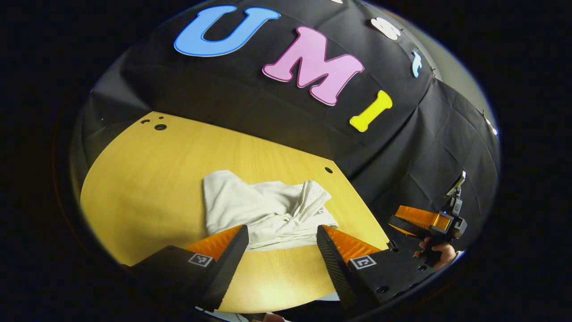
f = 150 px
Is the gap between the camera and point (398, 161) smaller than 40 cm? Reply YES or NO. NO
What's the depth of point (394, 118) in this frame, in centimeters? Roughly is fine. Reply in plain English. The z-distance from the camera to point (394, 118) is 61 cm.
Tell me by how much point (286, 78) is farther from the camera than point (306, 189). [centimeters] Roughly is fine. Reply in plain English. From the viewpoint, point (286, 78) is farther than point (306, 189) by approximately 6 cm.
